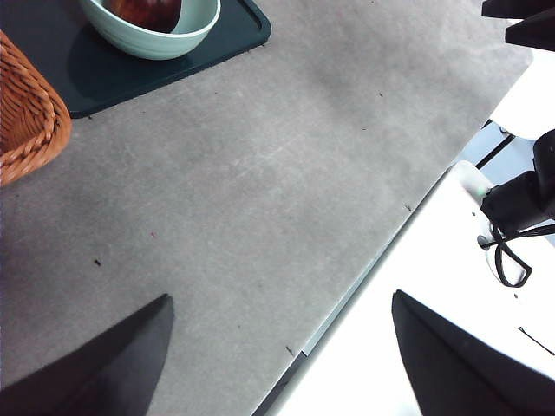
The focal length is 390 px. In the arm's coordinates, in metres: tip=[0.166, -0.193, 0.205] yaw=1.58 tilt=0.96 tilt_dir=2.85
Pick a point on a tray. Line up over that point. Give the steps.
Tray: pixel (114, 78)
Going straight down, the gripper lands at: (179, 382)
Error right in the image: about -0.092 m
Error up in the image: about 0.236 m
Image right, in the arm's axes = (cos(yaw), sin(yaw)) = (cos(1.58), sin(1.58)) = (-0.009, 1.000)
Image up, in the arm's axes = (-sin(yaw), cos(yaw)) = (-1.000, -0.009)
Move = error right * image right + error up * image up = -0.092 * (-0.009, 1.000) + 0.236 * (-1.000, -0.009) = (-0.235, -0.094) m
Goal = tip + move = (0.166, -0.193) + (-0.235, -0.094) = (-0.069, -0.287) m
Distance to move = sqrt((-0.235)^2 + (-0.094)^2) = 0.253 m
Lined up before moving (within 0.02 m)? 0.253 >= 0.02, so no
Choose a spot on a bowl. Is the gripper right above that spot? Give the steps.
Bowl: pixel (164, 42)
Going straight down, the gripper lands at: (179, 382)
Error right in the image: about -0.058 m
Error up in the image: about 0.246 m
Image right, in the arm's axes = (cos(yaw), sin(yaw)) = (cos(1.58), sin(1.58)) = (-0.009, 1.000)
Image up, in the arm's axes = (-sin(yaw), cos(yaw)) = (-1.000, -0.009)
Move = error right * image right + error up * image up = -0.058 * (-0.009, 1.000) + 0.246 * (-1.000, -0.009) = (-0.245, -0.060) m
Goal = tip + move = (0.166, -0.193) + (-0.245, -0.060) = (-0.079, -0.253) m
Distance to move = sqrt((-0.245)^2 + (-0.060)^2) = 0.252 m
Lined up (within 0.02 m)? 0.252 >= 0.02, so no
